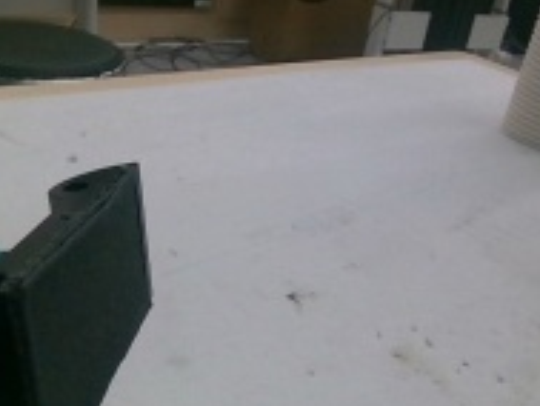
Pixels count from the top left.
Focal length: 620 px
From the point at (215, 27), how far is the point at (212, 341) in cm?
About 289.0cm
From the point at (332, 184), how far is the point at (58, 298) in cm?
About 29.6cm
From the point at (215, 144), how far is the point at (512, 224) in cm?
About 18.5cm
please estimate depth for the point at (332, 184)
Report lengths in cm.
About 36.4cm
